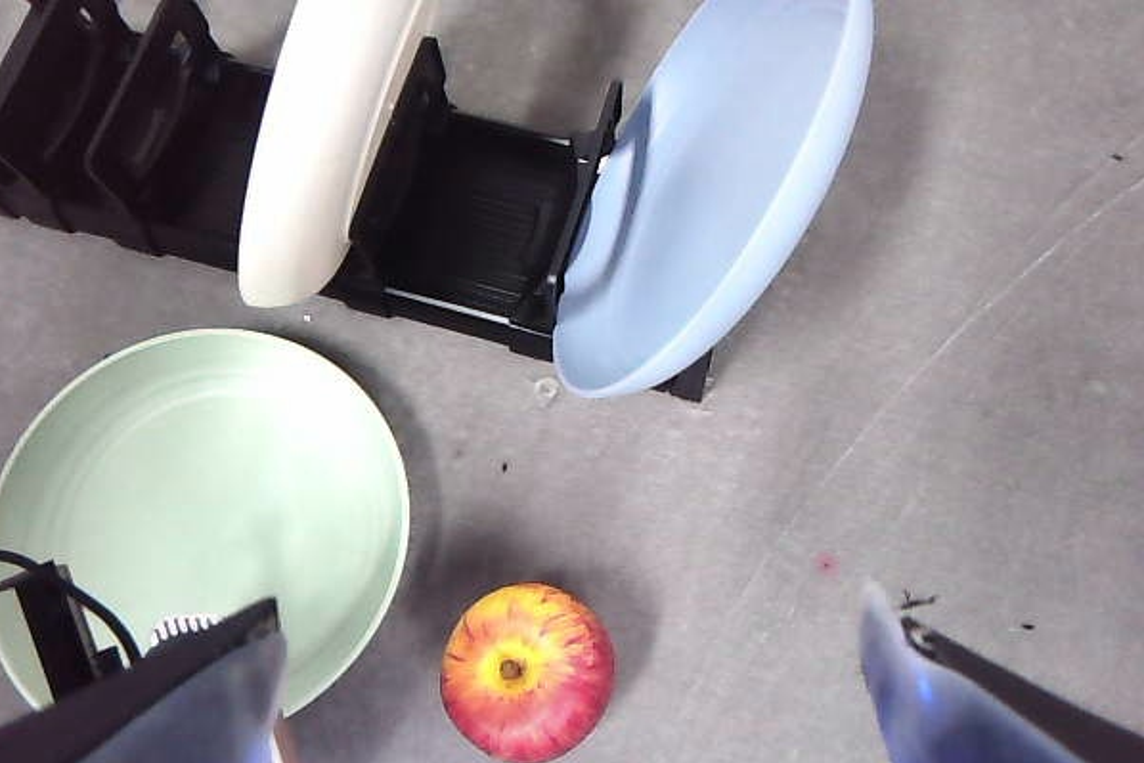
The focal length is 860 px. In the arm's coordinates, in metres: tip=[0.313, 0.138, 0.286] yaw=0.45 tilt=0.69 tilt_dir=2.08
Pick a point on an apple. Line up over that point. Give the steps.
Apple: pixel (528, 670)
Going straight down, the gripper lands at: (601, 690)
Gap right in the image ≈ -0.028 m
Gap up in the image ≈ 0.007 m
Image right, in the arm's axes = (cos(yaw), sin(yaw)) = (cos(0.45), sin(0.45)) = (0.900, 0.435)
Image up, in the arm's axes = (-sin(yaw), cos(yaw)) = (-0.435, 0.900)
Move = gap right × image right + gap up × image up = -0.028 × (0.900, 0.435) + 0.007 × (-0.435, 0.900) = (-0.028, -0.006) m
Goal = tip + move = (0.313, 0.138) + (-0.028, -0.006) = (0.285, 0.132) m
Length of the move = √((-0.028)² + (-0.006)²) = 0.029 m
Lined up already (within 0.02 m)? 0.029 ≥ 0.02, so no
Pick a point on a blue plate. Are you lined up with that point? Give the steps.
Blue plate: pixel (718, 182)
Going straight down, the gripper lands at: (601, 690)
Gap right in the image ≈ 0.050 m
Gap up in the image ≈ 0.208 m
Image right, in the arm's axes = (cos(yaw), sin(yaw)) = (cos(0.45), sin(0.45)) = (0.900, 0.435)
Image up, in the arm's axes = (-sin(yaw), cos(yaw)) = (-0.435, 0.900)
Move = gap right × image right + gap up × image up = 0.050 × (0.900, 0.435) + 0.208 × (-0.435, 0.900) = (-0.045, 0.209) m
Goal = tip + move = (0.313, 0.138) + (-0.045, 0.209) = (0.268, 0.347) m
Length of the move = √((-0.045)² + 0.209²) = 0.214 m
Lined up (within 0.02 m)? 0.214 ≥ 0.02, so no
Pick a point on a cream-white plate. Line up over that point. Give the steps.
Cream-white plate: pixel (326, 144)
Going straight down, the gripper lands at: (601, 690)
Gap right in the image ≈ -0.090 m
Gap up in the image ≈ 0.170 m
Image right, in the arm's axes = (cos(yaw), sin(yaw)) = (cos(0.45), sin(0.45)) = (0.900, 0.435)
Image up, in the arm's axes = (-sin(yaw), cos(yaw)) = (-0.435, 0.900)
Move = gap right × image right + gap up × image up = -0.090 × (0.900, 0.435) + 0.170 × (-0.435, 0.900) = (-0.155, 0.114) m
Goal = tip + move = (0.313, 0.138) + (-0.155, 0.114) = (0.158, 0.252) m
Length of the move = √((-0.155)² + 0.114²) = 0.192 m
Lined up already (within 0.02 m)? 0.192 ≥ 0.02, so no
